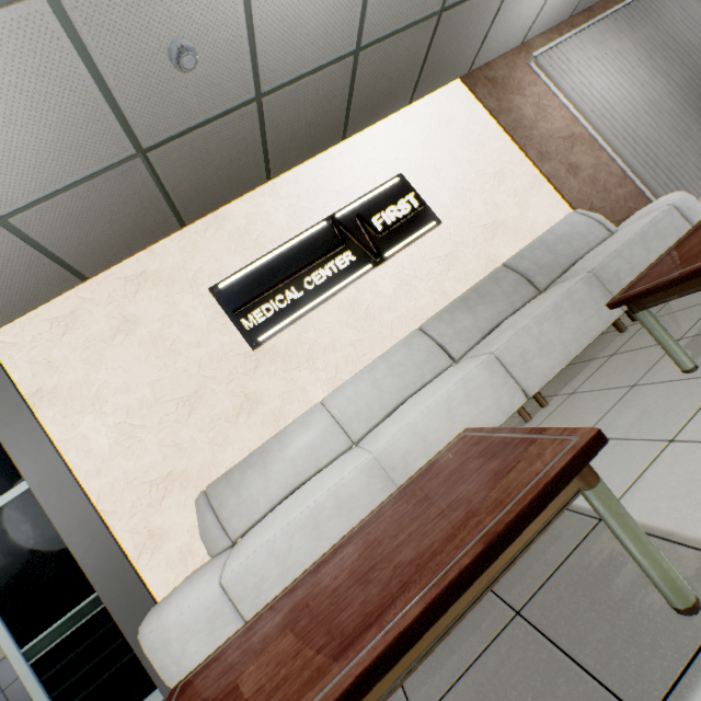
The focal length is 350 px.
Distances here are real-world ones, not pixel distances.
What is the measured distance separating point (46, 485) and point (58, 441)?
346mm

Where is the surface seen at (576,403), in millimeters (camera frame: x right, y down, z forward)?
(1567, 368, 2428)

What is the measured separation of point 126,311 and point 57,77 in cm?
185

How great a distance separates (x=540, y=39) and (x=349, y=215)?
3.96 meters

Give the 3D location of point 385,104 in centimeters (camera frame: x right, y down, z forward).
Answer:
(38, -273, 389)

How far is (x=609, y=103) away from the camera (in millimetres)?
4551

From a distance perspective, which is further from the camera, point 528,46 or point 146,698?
point 528,46

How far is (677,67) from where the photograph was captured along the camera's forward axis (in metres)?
4.84

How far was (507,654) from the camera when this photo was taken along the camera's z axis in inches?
46.5

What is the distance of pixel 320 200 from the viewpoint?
12.4ft

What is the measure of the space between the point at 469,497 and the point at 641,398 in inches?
60.9

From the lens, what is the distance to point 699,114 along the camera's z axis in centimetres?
473

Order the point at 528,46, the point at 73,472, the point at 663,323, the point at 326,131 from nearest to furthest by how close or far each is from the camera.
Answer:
the point at 663,323, the point at 73,472, the point at 326,131, the point at 528,46

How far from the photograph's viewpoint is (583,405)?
7.67 ft

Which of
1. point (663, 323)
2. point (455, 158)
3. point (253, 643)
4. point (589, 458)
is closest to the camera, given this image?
point (589, 458)

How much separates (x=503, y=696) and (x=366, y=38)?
4164mm

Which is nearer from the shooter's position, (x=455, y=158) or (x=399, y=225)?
(x=399, y=225)

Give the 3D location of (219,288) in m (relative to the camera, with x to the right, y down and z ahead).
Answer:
(-1.26, -0.60, 3.38)

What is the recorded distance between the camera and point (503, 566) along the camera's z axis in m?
0.90

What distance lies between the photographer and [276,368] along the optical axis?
3.35 m

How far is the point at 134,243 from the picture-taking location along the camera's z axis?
323 centimetres

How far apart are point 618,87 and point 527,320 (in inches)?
167

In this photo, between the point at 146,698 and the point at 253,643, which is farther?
the point at 146,698
